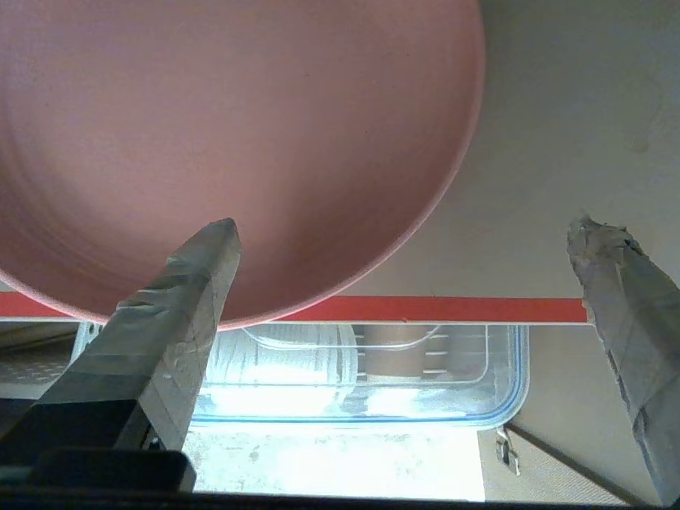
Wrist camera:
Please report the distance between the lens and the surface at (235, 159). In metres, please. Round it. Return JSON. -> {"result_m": 0.19}
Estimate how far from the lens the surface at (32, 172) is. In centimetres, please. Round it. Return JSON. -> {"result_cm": 18}
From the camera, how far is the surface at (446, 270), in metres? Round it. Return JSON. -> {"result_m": 0.18}
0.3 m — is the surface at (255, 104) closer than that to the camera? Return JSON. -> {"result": true}
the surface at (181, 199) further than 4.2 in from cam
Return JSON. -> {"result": true}
